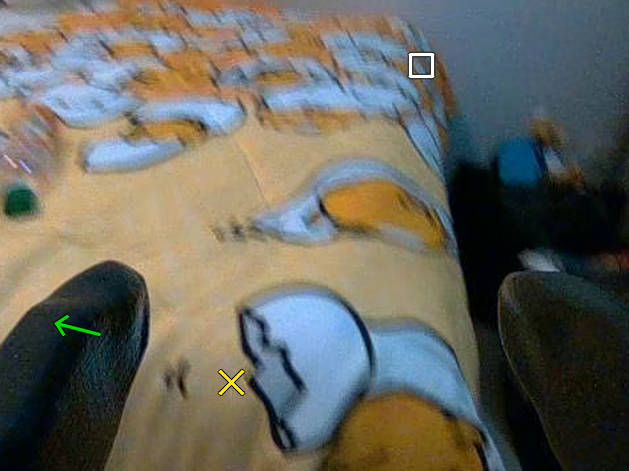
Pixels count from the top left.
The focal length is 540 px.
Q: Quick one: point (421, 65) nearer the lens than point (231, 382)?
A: No
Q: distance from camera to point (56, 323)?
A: Roughly 7.2 cm
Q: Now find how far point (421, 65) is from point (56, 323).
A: Roughly 112.6 cm
